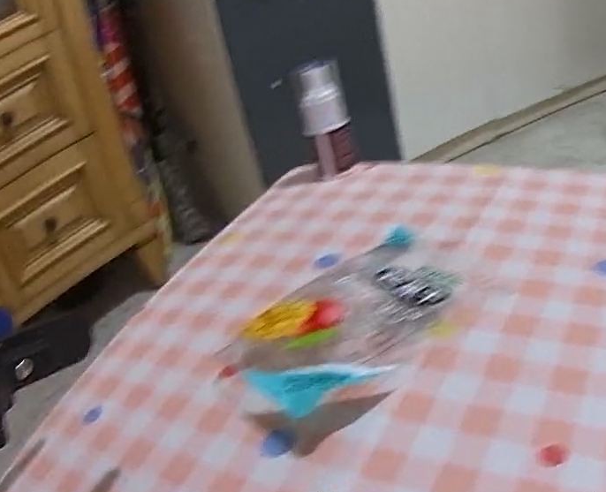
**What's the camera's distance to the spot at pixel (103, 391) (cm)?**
about 28.9 cm

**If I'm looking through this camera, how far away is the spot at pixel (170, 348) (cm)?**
about 30.2 cm

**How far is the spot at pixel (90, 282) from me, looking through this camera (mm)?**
about 1469 mm

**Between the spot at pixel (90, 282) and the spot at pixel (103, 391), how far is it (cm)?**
about 127.8 cm

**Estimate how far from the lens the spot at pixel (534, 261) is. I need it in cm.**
about 27.4 cm

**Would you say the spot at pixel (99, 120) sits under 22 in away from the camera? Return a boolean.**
false

